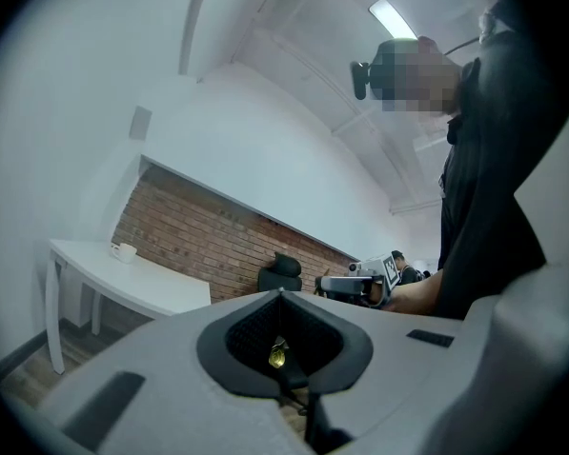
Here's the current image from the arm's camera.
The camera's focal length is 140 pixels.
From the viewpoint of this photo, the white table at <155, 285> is 22.0 inches away.
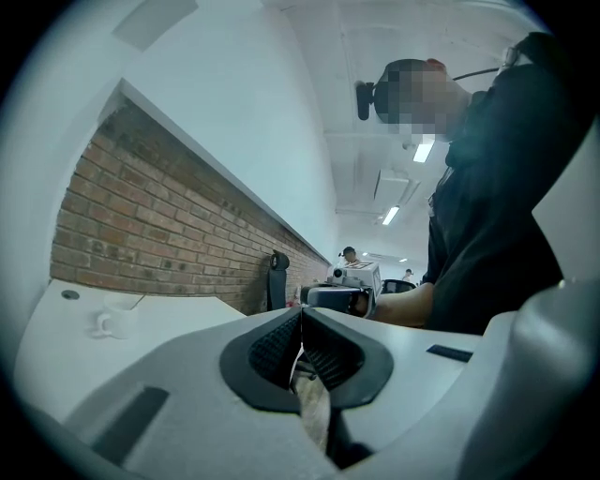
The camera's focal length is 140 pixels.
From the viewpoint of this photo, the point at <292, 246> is 72.8 inches away.
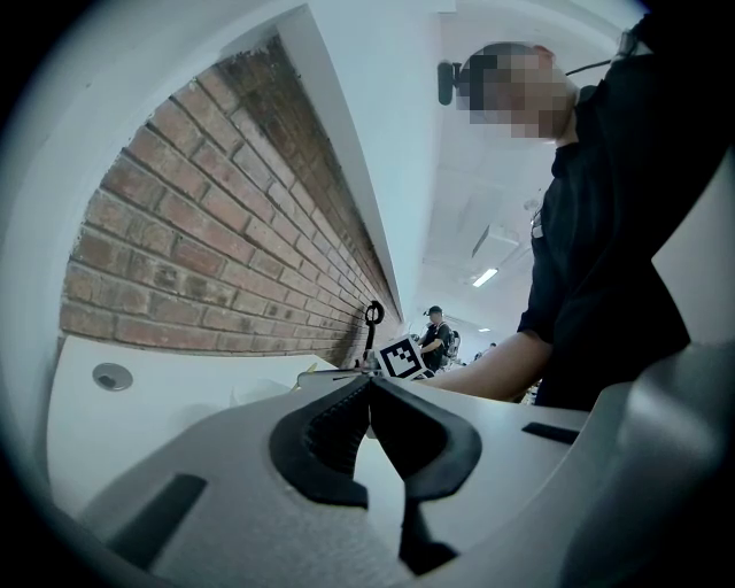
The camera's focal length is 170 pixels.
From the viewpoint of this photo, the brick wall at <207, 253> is 11.2 inches away.
